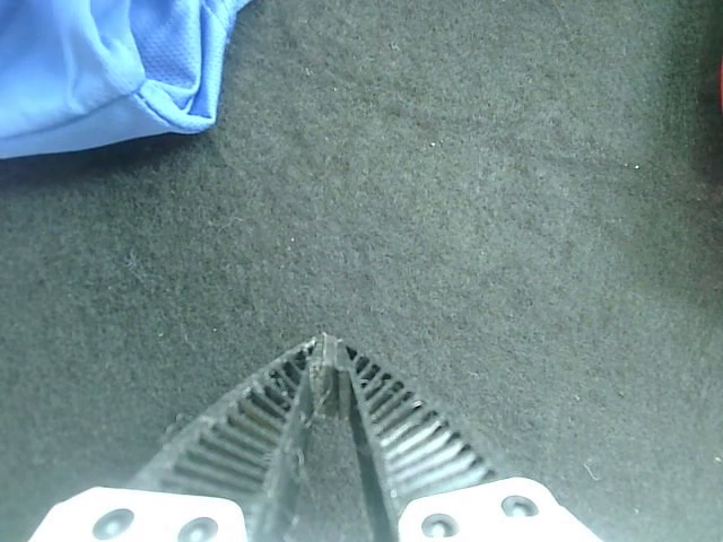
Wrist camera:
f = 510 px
[request] does point [446, 286] exceed 10 centimetres in distance from the camera
(Y/N)
[reply] Y
[request] Estimate depth: point [67, 164]. In cm, please. Leave out the unit.
[reply] 15.2
[request] Which is nearer to us in this shot, point [175, 192] or point [660, 55]?
[reply] point [175, 192]
